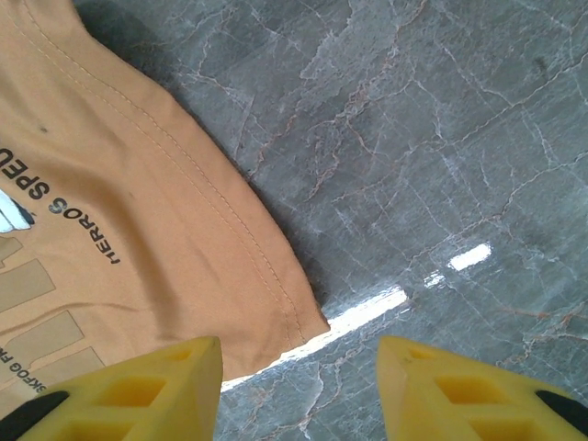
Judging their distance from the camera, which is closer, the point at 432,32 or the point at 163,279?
the point at 432,32

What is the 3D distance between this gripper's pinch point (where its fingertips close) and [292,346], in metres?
0.076

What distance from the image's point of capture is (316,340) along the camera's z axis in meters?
0.169

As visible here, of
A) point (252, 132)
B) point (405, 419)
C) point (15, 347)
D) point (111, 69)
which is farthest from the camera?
point (15, 347)

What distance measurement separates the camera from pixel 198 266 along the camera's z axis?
0.536 feet

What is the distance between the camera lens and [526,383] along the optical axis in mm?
66

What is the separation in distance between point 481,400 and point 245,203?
0.109 metres

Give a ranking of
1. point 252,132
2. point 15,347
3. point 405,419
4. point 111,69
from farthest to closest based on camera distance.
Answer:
1. point 15,347
2. point 252,132
3. point 111,69
4. point 405,419

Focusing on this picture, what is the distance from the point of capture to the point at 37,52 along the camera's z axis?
116 mm

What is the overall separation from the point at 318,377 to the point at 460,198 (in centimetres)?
10.6

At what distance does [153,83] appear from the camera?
134 mm

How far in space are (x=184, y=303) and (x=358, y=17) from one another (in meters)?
0.143

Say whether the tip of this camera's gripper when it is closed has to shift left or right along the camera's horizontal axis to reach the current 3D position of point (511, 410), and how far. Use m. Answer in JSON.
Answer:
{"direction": "right", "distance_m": 0.035}

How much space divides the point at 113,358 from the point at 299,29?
175 mm

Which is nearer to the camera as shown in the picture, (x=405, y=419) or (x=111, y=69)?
(x=405, y=419)

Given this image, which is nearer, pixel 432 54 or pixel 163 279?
pixel 432 54

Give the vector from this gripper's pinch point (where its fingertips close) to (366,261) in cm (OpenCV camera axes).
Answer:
(2.9, -1.6, 6.4)

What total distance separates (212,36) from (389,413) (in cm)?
14.1

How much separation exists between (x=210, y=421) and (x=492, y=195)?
0.427ft

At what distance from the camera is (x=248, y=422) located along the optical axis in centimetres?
18.5

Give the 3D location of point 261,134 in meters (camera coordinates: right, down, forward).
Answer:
(-0.015, -0.034, 0.148)

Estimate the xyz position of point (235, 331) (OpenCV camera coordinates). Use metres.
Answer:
(-0.029, 0.053, 0.167)

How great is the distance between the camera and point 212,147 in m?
0.149

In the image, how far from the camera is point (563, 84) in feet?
0.435

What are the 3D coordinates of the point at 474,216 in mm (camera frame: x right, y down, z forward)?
(73, 0, 148)

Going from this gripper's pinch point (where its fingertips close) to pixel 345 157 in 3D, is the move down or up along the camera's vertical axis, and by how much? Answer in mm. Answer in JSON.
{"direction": "up", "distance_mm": 60}

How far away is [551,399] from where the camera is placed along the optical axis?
0.061 m
